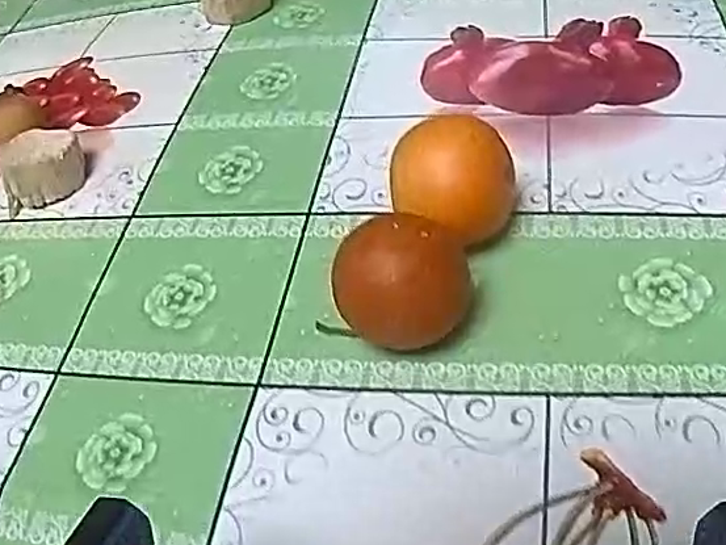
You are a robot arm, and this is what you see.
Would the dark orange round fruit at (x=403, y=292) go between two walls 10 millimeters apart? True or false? false
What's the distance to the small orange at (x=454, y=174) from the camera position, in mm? 196 millimeters
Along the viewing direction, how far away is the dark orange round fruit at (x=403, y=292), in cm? 17.5 centimeters
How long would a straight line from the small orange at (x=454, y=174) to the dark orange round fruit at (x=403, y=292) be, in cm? 3.8 centimeters
